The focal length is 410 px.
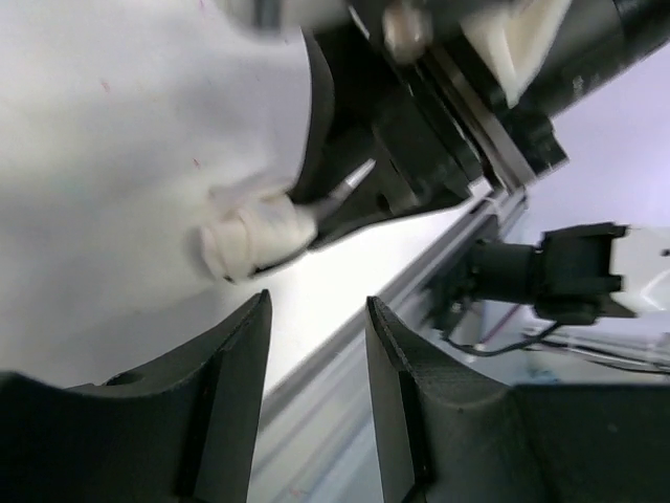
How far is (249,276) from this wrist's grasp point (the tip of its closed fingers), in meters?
0.037

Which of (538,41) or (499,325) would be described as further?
(499,325)

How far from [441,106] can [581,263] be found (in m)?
0.323

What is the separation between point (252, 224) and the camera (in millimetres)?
167

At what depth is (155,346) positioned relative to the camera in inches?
6.42

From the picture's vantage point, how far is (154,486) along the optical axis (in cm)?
6.1

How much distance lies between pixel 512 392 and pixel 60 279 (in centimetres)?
14.5

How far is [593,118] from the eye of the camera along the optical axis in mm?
574

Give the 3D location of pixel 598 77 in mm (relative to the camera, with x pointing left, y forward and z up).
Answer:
(-74, 113, 49)

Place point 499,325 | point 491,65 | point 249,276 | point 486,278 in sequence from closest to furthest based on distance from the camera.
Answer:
point 491,65
point 249,276
point 486,278
point 499,325

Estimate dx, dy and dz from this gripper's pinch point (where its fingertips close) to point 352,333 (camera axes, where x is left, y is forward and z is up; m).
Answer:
(-0.019, 0.133, -0.037)

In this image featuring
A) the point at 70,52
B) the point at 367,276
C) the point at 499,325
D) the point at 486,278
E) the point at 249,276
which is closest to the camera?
the point at 70,52

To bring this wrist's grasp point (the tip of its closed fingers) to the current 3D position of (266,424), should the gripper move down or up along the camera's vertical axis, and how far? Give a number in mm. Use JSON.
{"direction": "down", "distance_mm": 73}

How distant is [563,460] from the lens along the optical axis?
1.16 inches

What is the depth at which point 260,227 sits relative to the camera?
6.59 inches

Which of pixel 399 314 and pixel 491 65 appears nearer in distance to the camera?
pixel 491 65

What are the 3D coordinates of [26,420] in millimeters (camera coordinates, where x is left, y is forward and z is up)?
(28, 37, -15)

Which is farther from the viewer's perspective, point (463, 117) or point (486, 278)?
point (486, 278)

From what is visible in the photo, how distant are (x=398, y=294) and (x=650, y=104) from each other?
1.561 feet

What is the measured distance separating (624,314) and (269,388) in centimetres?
30.2

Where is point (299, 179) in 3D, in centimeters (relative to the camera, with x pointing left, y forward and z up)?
(1.5, 18.0, 3.3)

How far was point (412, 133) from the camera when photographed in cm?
9.6

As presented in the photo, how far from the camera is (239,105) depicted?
0.620 ft

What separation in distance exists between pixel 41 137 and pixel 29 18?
3.5 centimetres

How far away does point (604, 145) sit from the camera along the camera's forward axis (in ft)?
1.903

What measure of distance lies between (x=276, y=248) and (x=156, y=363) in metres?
0.091

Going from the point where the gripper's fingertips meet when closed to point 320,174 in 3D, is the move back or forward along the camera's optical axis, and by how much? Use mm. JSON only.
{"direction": "forward", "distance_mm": 22}
